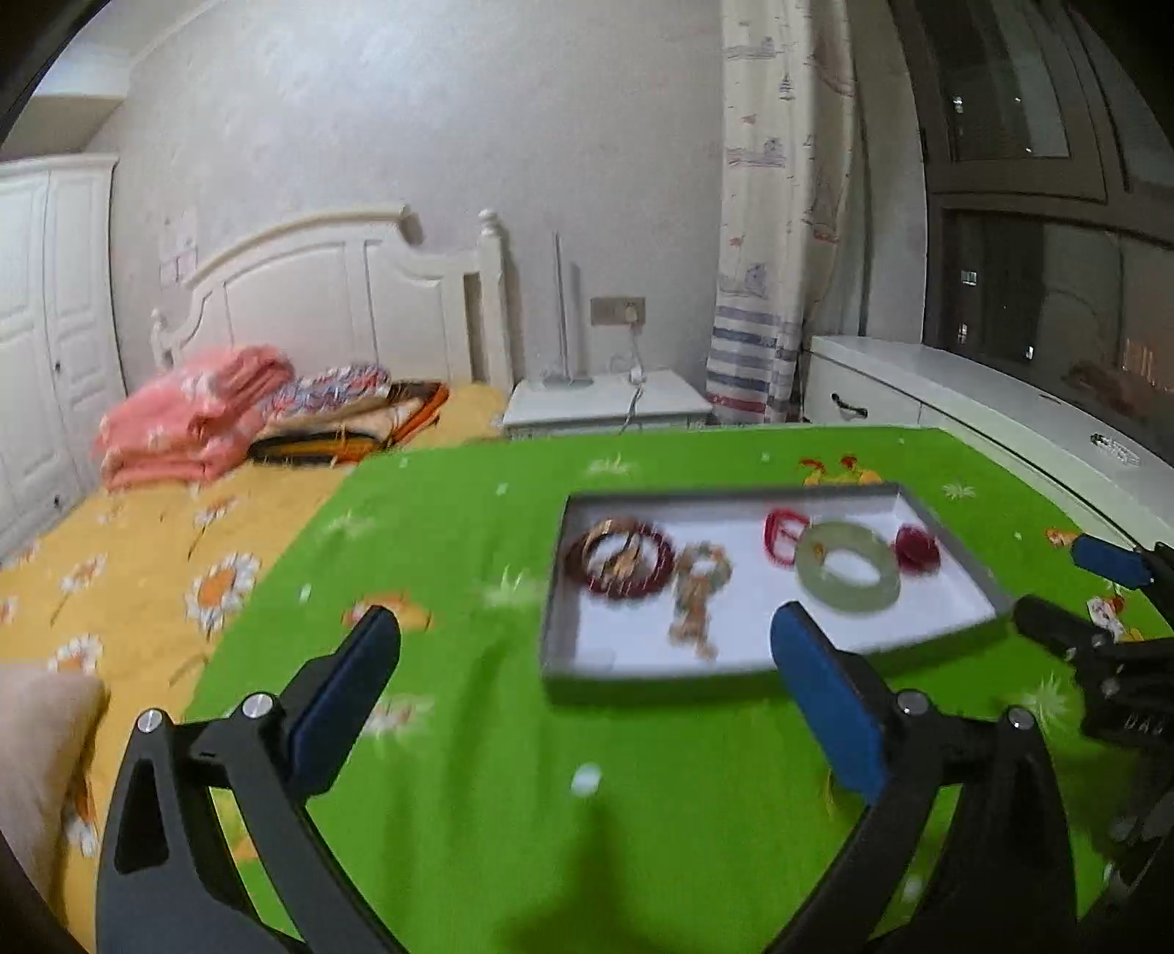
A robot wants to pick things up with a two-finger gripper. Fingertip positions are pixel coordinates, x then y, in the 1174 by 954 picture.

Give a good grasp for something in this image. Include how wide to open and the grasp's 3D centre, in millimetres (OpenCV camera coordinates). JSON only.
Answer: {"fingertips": [[786, 556], [903, 595]], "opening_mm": 90, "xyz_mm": [174, 63, 264]}

